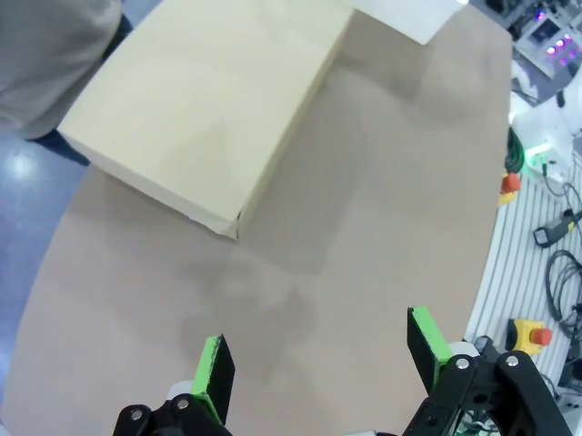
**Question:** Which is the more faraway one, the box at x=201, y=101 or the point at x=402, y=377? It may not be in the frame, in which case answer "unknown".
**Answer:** The point at x=402, y=377.

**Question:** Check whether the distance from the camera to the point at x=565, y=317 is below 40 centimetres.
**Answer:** No.

